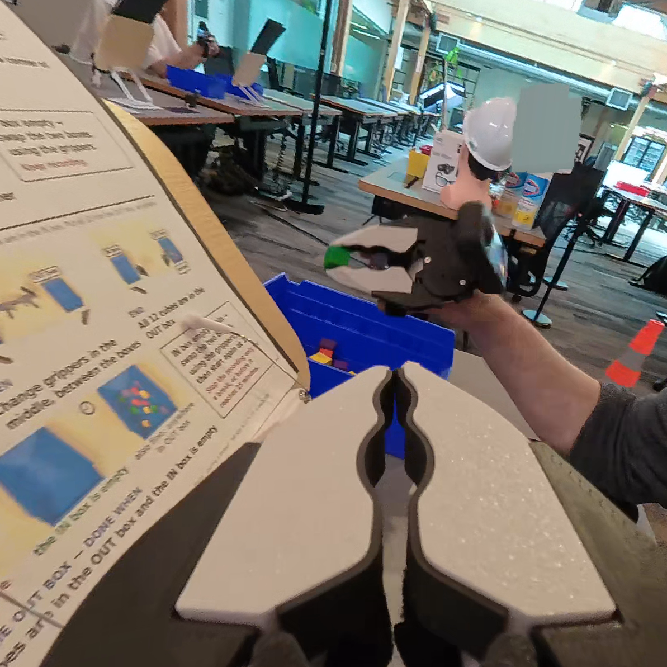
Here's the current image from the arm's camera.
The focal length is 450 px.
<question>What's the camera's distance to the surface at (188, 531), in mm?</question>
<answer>74 mm</answer>
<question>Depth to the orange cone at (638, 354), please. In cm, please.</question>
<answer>139.3 cm</answer>
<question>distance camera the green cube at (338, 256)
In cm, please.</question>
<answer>48.8 cm</answer>
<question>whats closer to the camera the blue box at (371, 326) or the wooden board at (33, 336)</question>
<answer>the wooden board</answer>
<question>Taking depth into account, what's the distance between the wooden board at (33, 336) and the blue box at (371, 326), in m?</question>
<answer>0.526 m</answer>
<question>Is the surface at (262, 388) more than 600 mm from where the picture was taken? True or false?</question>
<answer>false</answer>
